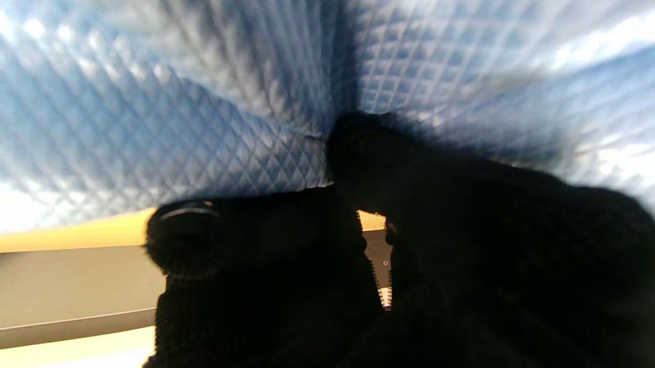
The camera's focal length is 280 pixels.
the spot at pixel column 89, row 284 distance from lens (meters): 0.444
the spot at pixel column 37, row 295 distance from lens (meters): 0.425
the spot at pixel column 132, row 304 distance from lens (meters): 0.451
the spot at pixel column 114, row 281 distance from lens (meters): 0.453
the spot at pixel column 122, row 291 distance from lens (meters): 0.452
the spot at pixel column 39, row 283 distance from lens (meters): 0.430
